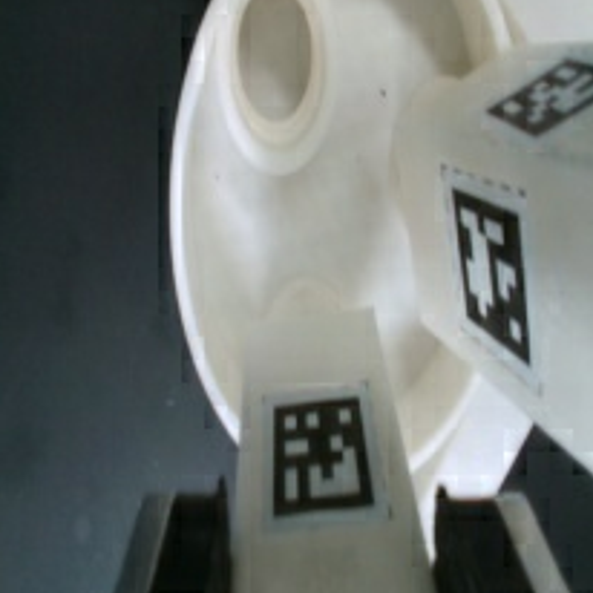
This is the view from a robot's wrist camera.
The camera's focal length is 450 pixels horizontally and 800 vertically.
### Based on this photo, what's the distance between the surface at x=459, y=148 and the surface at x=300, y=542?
About 2.6 inches

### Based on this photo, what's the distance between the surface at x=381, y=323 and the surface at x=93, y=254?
About 3.9 inches

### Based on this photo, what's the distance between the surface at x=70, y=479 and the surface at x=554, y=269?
About 6.4 inches

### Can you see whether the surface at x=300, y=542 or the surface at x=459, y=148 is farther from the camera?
The surface at x=459, y=148

